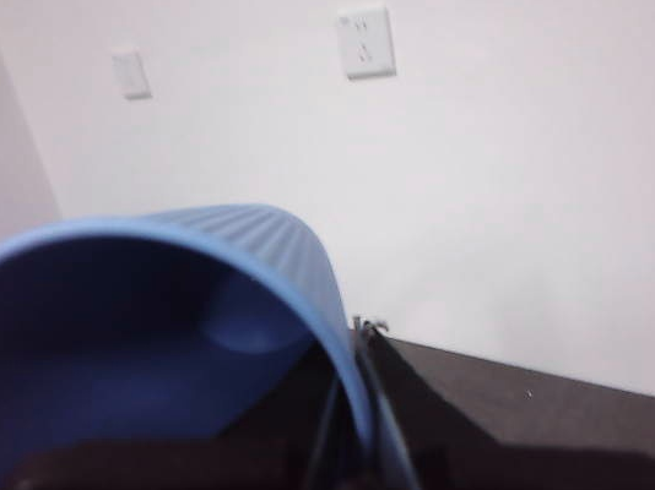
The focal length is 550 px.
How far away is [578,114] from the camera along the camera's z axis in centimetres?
66.1

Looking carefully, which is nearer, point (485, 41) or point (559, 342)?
point (485, 41)

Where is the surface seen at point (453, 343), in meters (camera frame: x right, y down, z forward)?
(0.210, 0.165, 0.920)

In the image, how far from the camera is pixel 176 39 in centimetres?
94.3

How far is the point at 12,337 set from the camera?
128mm

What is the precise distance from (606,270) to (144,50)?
32.91 inches

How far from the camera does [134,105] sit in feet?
3.502

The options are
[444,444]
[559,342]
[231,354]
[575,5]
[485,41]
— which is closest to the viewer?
[444,444]

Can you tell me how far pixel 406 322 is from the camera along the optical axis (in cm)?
96.1

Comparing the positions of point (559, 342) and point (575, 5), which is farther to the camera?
point (559, 342)

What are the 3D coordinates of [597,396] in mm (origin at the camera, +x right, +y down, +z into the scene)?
(383, 215, 773)

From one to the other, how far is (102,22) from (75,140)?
30.6 centimetres

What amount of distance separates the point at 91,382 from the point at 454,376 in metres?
0.786

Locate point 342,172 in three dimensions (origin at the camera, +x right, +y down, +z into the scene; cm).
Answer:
(2.5, -11.8, 88.8)

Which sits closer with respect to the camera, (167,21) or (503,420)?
(503,420)

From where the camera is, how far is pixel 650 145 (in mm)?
632

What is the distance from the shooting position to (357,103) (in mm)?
819

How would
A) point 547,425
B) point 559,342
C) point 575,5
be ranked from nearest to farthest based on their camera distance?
point 575,5, point 547,425, point 559,342

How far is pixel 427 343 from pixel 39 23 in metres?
0.962

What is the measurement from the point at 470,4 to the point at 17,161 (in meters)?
1.004

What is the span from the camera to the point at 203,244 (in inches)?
3.87

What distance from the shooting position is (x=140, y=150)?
111.6 centimetres

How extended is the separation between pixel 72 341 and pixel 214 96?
86.6cm
